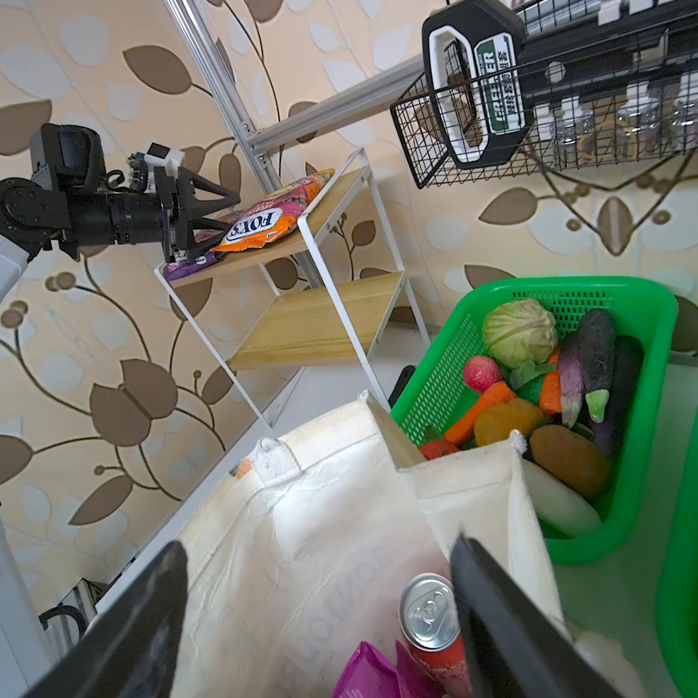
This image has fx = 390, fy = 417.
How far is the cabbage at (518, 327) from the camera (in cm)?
51.8
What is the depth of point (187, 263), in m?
0.573
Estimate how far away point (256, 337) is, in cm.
72.8
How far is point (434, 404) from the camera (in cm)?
56.1
